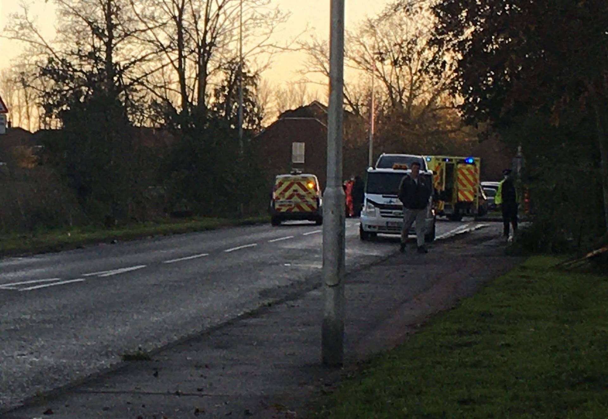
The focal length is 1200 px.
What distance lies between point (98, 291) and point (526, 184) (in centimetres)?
1126

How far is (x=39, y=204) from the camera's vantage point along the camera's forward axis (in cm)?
3300

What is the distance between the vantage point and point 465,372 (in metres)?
8.80

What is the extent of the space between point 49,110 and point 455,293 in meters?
21.3

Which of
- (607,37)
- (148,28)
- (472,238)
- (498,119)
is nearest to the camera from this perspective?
(607,37)

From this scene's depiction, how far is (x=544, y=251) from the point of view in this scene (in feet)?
78.2

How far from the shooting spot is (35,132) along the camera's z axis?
138ft

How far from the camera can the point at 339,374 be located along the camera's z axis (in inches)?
373

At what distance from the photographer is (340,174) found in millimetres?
9648

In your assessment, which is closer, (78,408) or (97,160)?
(78,408)

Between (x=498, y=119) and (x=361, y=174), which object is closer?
(x=498, y=119)

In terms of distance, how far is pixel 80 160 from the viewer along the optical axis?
3334cm

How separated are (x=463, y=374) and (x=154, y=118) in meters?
35.7

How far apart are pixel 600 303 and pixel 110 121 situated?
22.2 metres

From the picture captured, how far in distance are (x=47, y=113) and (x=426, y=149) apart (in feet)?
127

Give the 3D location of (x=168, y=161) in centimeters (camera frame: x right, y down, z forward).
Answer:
(-492, -173, 4353)

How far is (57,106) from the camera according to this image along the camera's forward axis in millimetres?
34594

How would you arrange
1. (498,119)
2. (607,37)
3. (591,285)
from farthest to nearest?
(498,119) > (591,285) > (607,37)

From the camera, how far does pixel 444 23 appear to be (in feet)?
51.4

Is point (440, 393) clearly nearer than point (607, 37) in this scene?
Yes

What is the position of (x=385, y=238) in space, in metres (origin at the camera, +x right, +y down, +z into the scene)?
(2.15, 0.78, 31.62)

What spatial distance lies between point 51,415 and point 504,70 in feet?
28.0

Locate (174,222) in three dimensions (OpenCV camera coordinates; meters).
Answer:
(-4.23, 0.41, 39.19)
